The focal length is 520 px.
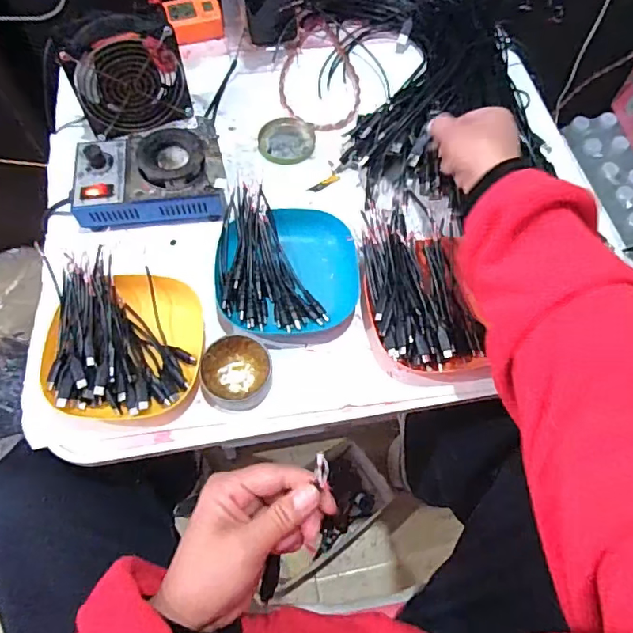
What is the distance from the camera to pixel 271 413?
477 millimetres

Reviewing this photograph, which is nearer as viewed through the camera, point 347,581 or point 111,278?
point 111,278

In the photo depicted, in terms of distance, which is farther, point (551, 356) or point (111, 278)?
point (111, 278)

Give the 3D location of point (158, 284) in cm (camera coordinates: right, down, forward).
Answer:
(-15.3, -3.1, 50.2)

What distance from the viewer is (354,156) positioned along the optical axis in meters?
0.581

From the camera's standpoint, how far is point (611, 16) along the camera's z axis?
32.84 inches

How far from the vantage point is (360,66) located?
661 mm

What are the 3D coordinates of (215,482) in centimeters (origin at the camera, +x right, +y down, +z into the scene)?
(-6.7, 11.0, 34.4)

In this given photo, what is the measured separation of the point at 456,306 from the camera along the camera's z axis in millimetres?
507

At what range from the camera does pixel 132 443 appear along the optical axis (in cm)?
45.1

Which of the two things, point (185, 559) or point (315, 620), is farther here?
point (315, 620)

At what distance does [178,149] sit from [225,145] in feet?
0.291

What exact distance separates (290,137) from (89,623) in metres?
0.509

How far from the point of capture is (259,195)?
1.723ft

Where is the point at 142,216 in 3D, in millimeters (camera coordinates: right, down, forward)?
(-182, -105, 542)

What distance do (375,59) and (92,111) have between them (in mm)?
352

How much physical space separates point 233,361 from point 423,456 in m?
0.415

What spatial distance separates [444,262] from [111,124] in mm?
403

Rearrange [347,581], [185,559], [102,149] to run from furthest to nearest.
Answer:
[347,581]
[102,149]
[185,559]

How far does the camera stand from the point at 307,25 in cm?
67.4

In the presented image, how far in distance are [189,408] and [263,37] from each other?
0.470 metres

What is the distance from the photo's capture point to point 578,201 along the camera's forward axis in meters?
0.388

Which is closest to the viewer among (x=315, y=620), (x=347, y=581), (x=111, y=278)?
(x=315, y=620)
